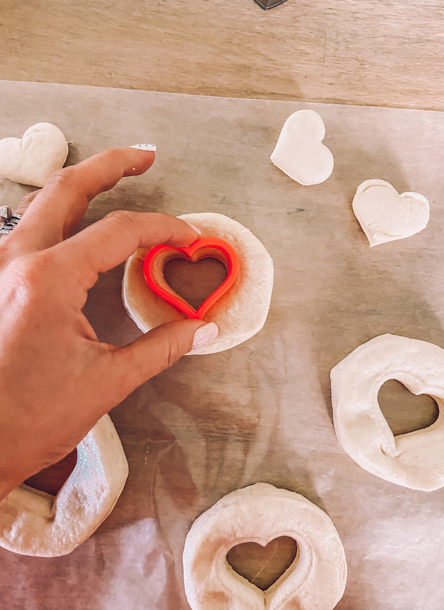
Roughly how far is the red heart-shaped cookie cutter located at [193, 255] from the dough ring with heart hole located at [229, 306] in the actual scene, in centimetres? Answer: 3.1
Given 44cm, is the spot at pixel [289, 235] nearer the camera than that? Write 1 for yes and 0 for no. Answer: 1
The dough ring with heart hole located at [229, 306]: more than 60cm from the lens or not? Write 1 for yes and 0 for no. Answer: 0
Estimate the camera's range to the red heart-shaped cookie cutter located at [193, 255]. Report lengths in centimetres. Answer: 23.7
